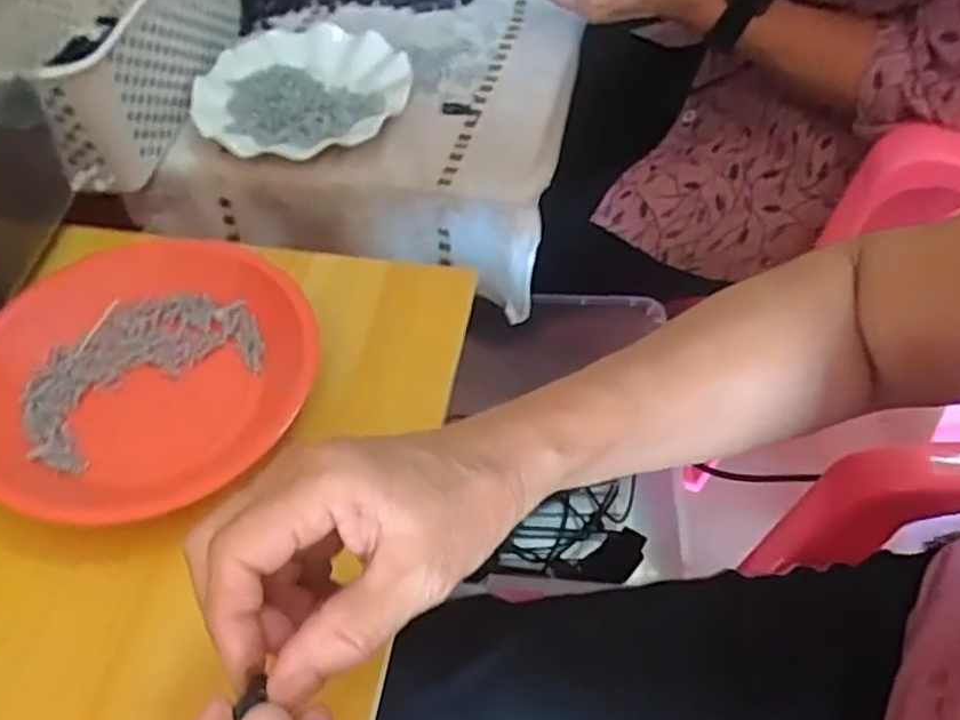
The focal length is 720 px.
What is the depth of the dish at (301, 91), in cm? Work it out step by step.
Edge pixels: (190, 111), (413, 76)
Real size ≈ 19.8 cm
Apparent size = √((413 - 190)² + (111 - 76)²) = 226 px
Depth = focal length · real size / apparent size = 720 · 19.8 / 226 = 63.1 cm
